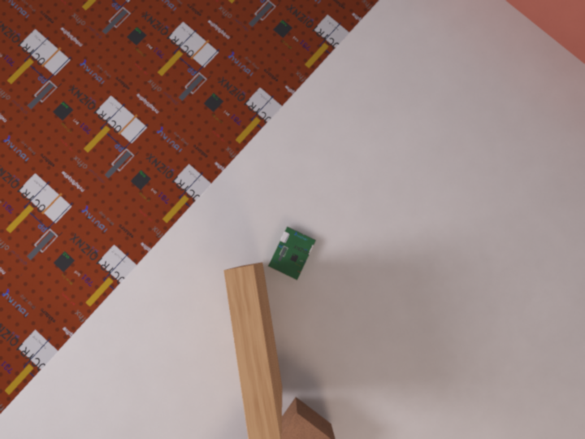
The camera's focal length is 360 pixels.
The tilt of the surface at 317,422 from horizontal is 89°.
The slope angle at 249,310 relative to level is 0°.
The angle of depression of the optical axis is 84°.
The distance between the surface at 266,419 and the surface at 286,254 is 20.9 cm.
